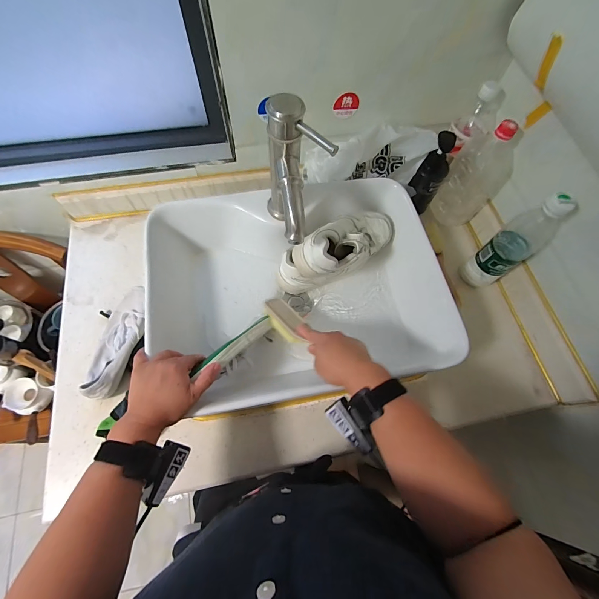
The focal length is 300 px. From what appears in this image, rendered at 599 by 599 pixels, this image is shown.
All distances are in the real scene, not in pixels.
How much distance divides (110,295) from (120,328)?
103mm

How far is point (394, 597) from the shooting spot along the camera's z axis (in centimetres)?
17.1

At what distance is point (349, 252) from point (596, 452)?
573 mm

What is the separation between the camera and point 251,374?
0.48m

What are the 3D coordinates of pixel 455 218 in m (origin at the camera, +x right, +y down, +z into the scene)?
(0.362, -0.187, 0.704)

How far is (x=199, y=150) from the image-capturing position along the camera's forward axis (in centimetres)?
64.5

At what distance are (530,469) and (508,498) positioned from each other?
10.2cm

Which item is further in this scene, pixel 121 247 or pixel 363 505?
pixel 121 247

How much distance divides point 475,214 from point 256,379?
0.61m

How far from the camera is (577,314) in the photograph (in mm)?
528

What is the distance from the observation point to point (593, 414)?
527 mm

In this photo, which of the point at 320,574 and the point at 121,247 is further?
the point at 121,247

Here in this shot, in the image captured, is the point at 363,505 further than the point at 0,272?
No

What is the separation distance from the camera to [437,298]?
50.5 cm

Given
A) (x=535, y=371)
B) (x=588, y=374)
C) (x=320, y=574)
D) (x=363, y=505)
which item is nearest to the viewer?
(x=320, y=574)

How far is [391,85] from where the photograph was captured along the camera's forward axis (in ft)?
1.85

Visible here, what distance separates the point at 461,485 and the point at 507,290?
511 mm

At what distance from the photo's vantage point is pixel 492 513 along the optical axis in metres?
0.25

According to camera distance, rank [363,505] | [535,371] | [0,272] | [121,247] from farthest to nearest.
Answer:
1. [0,272]
2. [121,247]
3. [535,371]
4. [363,505]

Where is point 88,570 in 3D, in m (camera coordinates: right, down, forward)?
(-0.187, 0.239, 0.259)

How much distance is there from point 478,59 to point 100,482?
837mm

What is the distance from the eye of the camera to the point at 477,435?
76.9 centimetres

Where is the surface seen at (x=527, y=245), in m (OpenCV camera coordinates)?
(0.421, -0.099, 0.556)
